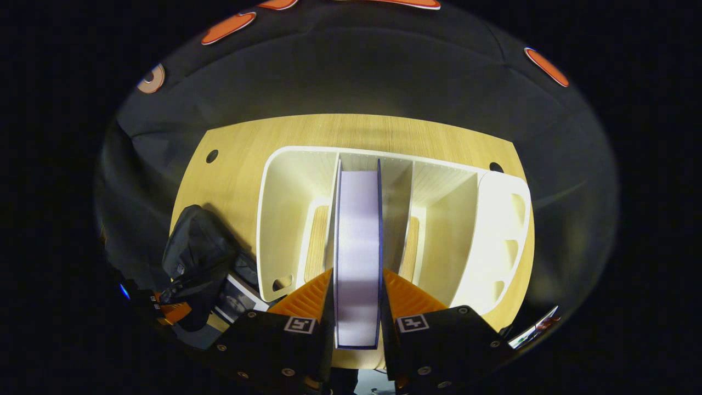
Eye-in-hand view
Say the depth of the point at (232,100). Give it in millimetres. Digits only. 301
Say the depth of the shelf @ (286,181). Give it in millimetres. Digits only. 228
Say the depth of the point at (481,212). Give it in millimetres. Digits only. 159
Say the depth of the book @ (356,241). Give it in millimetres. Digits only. 141
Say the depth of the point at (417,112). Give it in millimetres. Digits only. 354
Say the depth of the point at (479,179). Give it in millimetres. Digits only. 159
